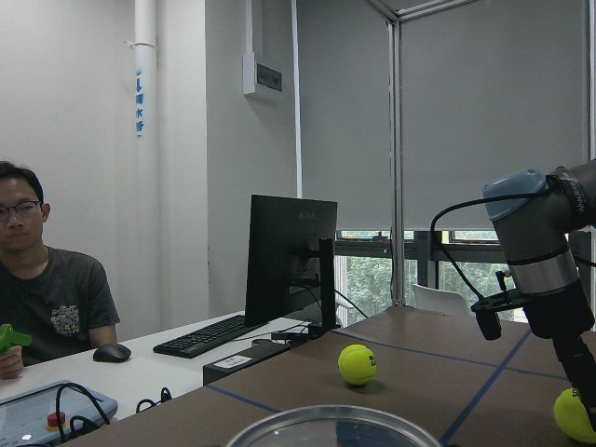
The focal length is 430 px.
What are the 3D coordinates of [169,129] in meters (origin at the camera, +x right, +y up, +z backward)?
(-0.750, 0.555, -2.514)

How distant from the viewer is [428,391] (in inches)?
28.41

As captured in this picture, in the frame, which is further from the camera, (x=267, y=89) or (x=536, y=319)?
(x=267, y=89)

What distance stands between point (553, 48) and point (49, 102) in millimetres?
2439

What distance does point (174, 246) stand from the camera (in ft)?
8.279

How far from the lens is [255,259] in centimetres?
103.7

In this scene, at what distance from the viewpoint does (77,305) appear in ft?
4.314

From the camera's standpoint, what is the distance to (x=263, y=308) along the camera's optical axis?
3.537ft

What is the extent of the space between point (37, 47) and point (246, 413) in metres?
2.328

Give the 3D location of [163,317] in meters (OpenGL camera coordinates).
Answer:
(-0.808, -0.551, -2.597)

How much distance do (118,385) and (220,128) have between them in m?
1.701

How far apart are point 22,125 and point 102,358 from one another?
5.058 feet

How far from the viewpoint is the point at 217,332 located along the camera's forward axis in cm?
142.5

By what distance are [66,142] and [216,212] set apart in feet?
2.882

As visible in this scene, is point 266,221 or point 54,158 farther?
point 54,158

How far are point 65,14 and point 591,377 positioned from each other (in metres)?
2.731

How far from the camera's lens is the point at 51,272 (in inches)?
50.46

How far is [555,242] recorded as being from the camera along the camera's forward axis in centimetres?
50.5

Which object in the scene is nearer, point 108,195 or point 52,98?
point 52,98

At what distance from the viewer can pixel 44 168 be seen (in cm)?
224.0

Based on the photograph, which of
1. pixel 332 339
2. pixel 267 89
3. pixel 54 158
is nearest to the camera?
pixel 332 339

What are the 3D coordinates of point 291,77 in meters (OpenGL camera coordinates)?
(-0.041, 0.994, -2.910)

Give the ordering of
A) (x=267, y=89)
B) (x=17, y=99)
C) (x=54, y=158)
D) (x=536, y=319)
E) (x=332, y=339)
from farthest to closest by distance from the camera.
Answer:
(x=267, y=89) > (x=54, y=158) > (x=17, y=99) > (x=332, y=339) > (x=536, y=319)
